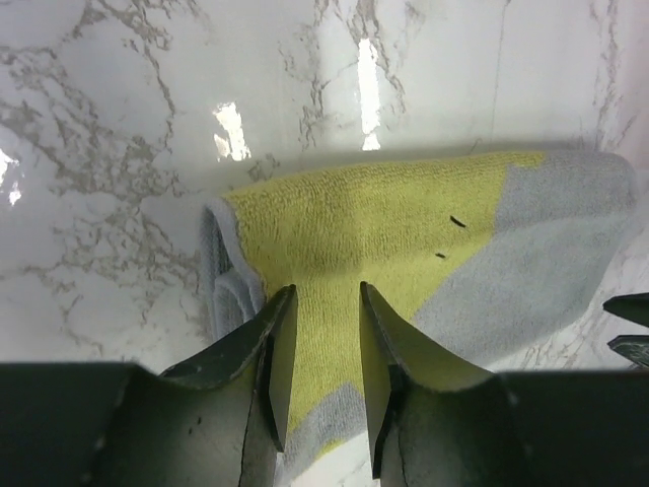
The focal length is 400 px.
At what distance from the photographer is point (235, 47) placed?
122 millimetres

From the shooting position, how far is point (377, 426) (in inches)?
3.81

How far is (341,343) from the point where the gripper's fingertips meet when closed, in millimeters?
35

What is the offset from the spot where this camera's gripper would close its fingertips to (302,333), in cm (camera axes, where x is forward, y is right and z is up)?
(0.9, -0.9, -1.6)

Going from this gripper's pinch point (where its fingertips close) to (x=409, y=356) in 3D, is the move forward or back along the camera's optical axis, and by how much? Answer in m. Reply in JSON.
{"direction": "back", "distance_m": 0.065}

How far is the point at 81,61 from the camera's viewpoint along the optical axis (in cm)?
10.4

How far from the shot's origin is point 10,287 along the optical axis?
0.117 metres

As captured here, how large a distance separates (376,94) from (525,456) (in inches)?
5.66

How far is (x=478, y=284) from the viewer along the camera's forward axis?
0.212m

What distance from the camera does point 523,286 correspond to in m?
0.233

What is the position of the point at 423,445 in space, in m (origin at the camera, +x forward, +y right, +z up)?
(0.058, 0.014, -0.029)

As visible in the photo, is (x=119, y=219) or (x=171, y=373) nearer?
(x=171, y=373)

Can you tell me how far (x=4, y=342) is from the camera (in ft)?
0.401

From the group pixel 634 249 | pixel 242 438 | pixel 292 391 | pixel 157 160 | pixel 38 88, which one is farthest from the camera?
pixel 634 249

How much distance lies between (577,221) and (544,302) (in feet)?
0.189

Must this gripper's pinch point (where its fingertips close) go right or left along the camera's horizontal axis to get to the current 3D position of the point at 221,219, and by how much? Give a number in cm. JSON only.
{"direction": "left", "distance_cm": 3.3}

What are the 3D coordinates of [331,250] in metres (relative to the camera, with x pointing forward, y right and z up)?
(0.149, 0.000, -0.002)

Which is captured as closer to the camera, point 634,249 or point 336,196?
point 336,196

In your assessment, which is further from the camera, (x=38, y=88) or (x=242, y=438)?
(x=38, y=88)

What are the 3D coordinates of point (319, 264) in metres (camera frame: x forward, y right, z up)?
(0.149, -0.004, -0.007)

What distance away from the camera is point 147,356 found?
0.149 m

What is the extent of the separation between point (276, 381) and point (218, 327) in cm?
6.2

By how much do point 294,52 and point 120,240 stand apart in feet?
0.276

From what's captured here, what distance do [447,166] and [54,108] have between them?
0.455 feet

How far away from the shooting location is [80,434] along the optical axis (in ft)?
0.104

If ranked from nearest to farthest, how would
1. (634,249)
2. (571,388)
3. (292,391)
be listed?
(571,388), (292,391), (634,249)
